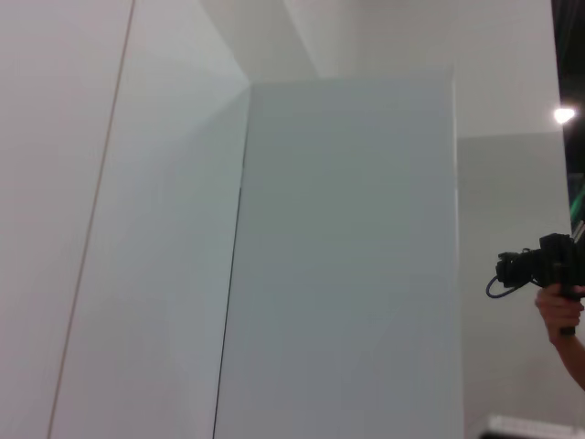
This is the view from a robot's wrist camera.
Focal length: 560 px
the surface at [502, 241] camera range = 196.0 cm
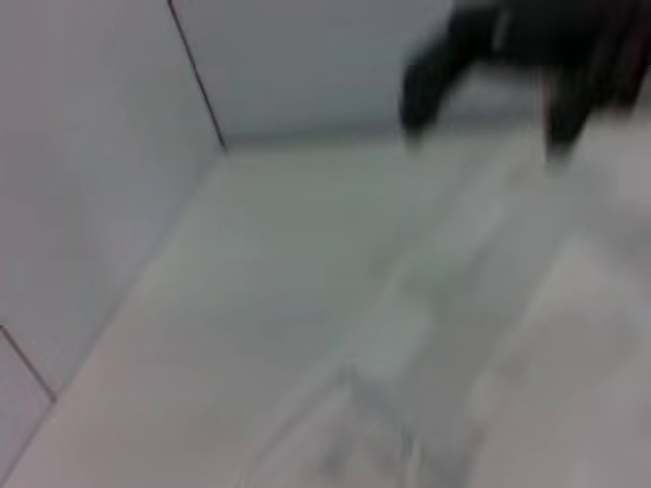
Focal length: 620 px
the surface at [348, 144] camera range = 77.7 cm
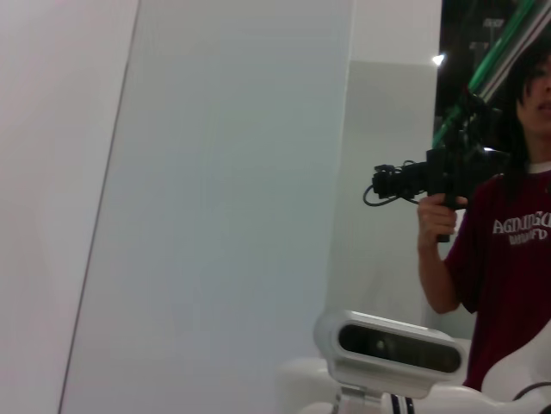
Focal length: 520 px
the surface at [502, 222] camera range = 113.2 cm
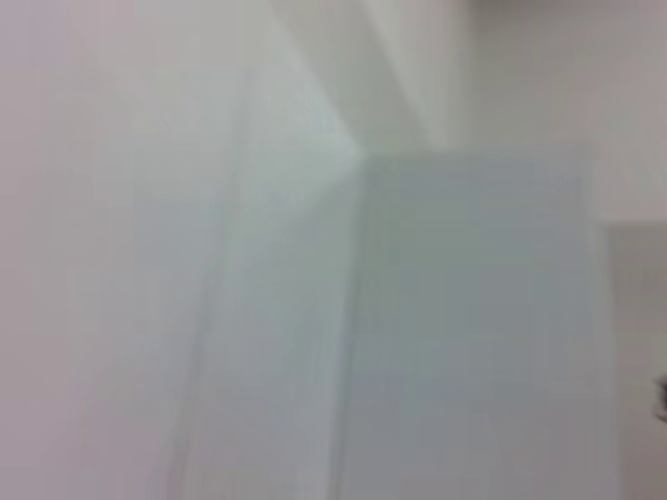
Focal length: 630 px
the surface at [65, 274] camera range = 49.3 cm
